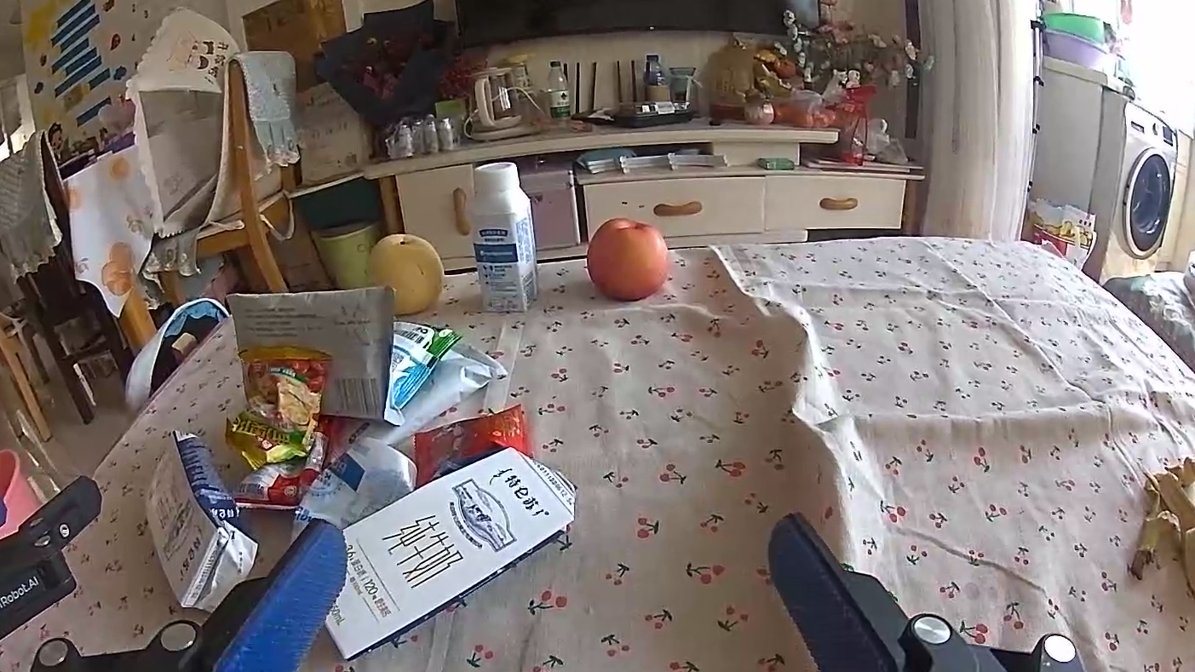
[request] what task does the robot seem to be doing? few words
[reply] tidying or sorting tabletop items
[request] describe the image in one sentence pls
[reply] A two-jawed gripper is over a table with a cherry-print cloth holding snack packets, cartons, a bottle and fruit, with a TV cabinet and a washing machine in the background.
[request] What gripper opening do I need for the apple at (629, 258)? (in cm) Answer in a sentence.
[reply] The real width of the apple at (629, 258) is roughly 7.6 cm.
[request] Find the true width of the white bottle at (503, 248). (in cm) Tell me briefly.
[reply] The width of the white bottle at (503, 248) is 5.5 cm.
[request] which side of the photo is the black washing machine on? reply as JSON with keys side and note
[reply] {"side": "right", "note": "the washing machine is white/grey with a dark round door, not black"}
